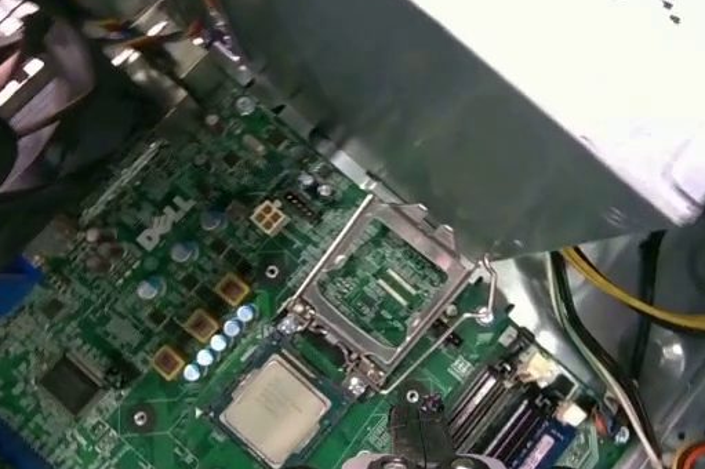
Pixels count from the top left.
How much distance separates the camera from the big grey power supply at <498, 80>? The big grey power supply at <498, 80> has a depth from the camera of 91 millimeters.
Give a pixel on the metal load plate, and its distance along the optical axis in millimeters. <384, 277>, 224 millimeters
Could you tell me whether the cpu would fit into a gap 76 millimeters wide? Yes
